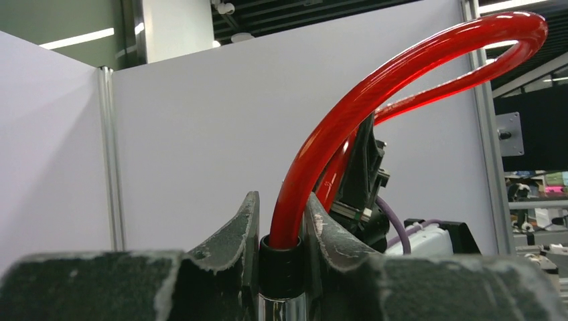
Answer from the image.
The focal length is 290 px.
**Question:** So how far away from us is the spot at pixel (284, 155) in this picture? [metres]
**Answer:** I'd say 0.772m.

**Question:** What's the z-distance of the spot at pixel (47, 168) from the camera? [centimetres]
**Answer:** 69.0cm or so.

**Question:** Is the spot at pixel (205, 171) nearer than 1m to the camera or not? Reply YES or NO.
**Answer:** YES

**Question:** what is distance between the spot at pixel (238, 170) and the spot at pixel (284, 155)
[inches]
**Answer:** Estimated: 5.4in.

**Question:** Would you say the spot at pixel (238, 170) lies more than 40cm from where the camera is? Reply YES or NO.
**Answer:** YES

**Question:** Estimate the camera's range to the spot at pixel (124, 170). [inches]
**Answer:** 34.3in.

